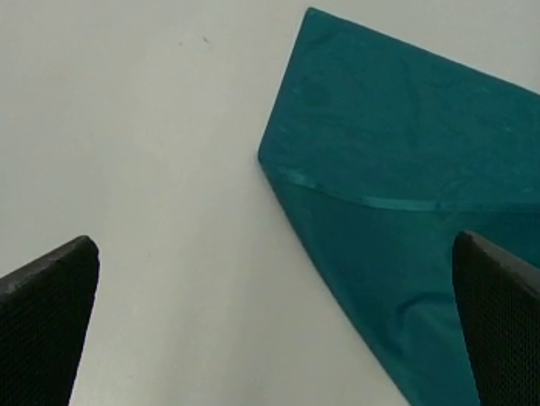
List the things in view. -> A teal cloth, a pale surface and two dark gripper fingers are in view.
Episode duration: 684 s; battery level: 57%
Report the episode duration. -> The episode duration is 684 s.
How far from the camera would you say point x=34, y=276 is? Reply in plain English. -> 112 mm from the camera.
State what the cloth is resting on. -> On a pale, flat surface.
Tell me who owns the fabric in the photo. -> Can't tell from the photo.
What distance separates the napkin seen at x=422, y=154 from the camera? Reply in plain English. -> Around 543 mm.
